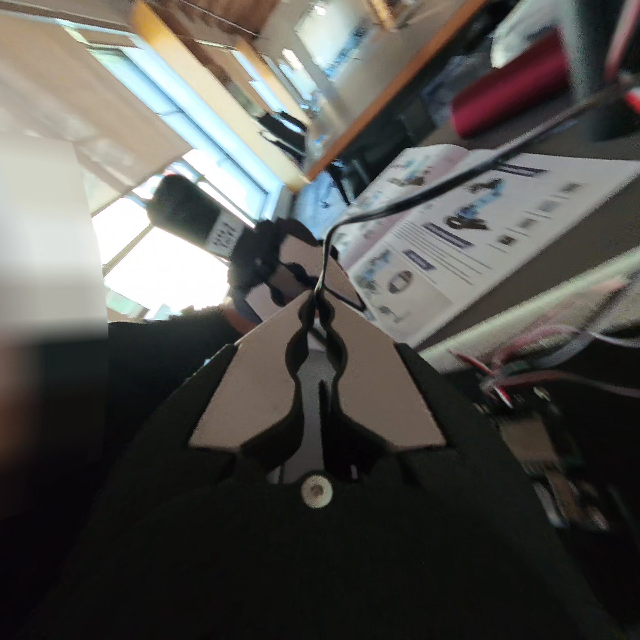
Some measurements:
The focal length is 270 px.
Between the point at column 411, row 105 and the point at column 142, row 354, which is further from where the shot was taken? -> The point at column 411, row 105
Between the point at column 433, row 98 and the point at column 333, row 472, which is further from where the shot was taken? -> The point at column 433, row 98
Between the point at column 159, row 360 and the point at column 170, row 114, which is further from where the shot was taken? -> The point at column 170, row 114
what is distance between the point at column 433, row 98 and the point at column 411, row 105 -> 238.8 centimetres
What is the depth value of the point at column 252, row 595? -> 4.0 centimetres
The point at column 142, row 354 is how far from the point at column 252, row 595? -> 41.6 centimetres
